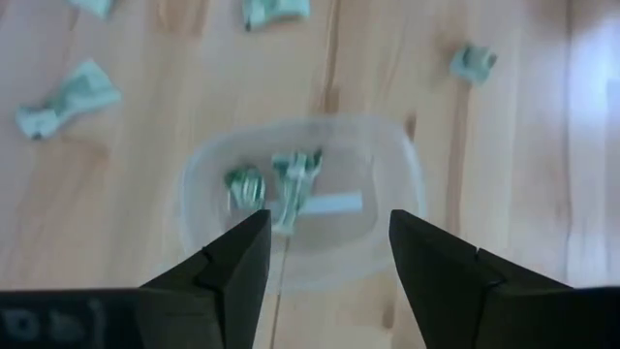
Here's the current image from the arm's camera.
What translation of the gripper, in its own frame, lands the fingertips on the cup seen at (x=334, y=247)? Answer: 0.8 centimeters to the right, 7.7 centimeters down, 10.2 centimeters forward
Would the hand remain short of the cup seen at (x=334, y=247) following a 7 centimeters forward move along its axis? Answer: yes
